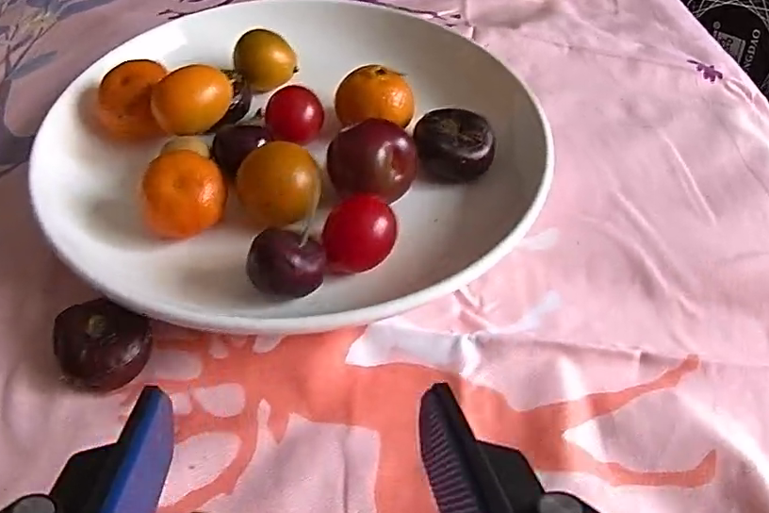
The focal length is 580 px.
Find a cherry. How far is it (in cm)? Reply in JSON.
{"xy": [285, 261], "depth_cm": 22.2}
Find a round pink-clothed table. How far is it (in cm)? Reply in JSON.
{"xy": [684, 297], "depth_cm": 22.2}
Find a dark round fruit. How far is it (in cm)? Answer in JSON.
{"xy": [101, 344], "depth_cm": 20.6}
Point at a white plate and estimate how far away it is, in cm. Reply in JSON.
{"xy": [505, 193], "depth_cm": 24.8}
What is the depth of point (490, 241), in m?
0.219
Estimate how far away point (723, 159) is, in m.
0.280
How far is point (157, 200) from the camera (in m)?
0.238
